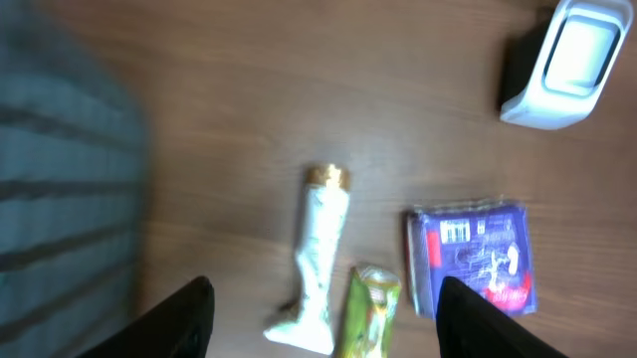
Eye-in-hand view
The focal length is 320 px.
Printed on a clear overhead transparency and flipped over, which side of the gold cap at (325,174) would the glossy purple foil snack packet at (468,243) show up on, right or left?
left

Suppose the gold cap at (325,174) was accidentally set down in the glossy purple foil snack packet at (468,243)'s spot. To return it, should it go left or right in this view?
left

